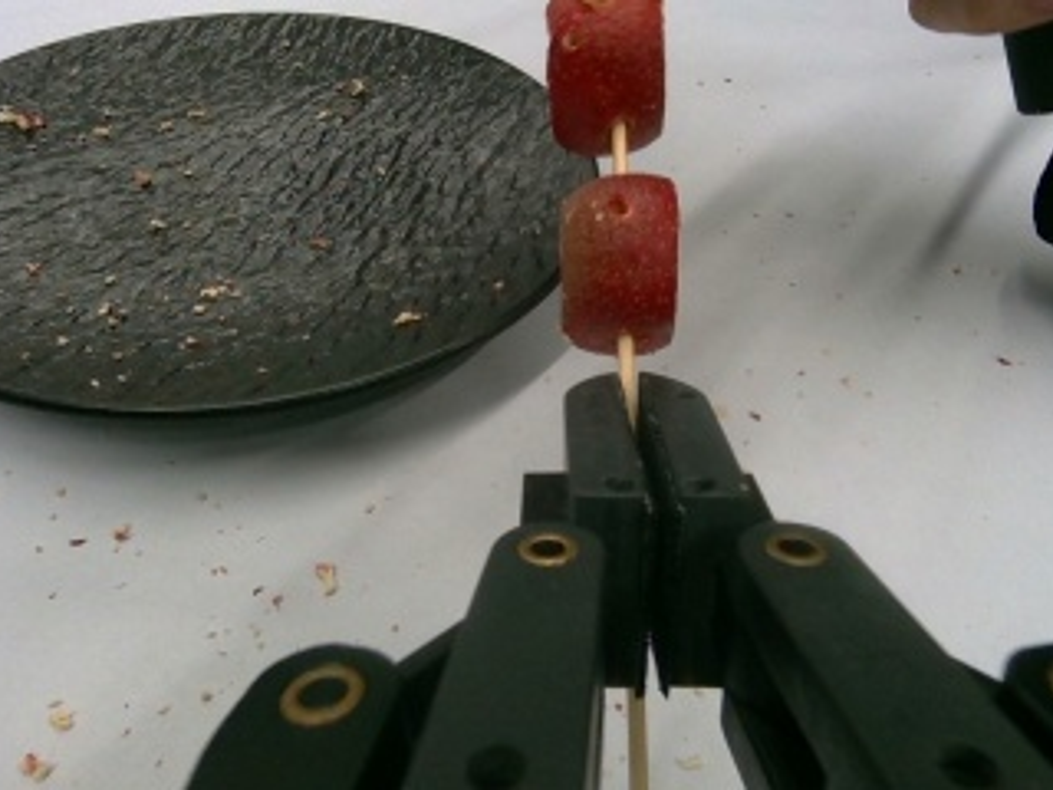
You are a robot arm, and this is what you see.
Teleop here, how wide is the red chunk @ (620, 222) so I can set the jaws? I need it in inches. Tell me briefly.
About 0.6 inches across.
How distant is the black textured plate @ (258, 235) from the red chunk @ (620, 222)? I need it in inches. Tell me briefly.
About 6.0 inches.
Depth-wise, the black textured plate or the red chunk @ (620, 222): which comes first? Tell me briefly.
I'd say the red chunk.
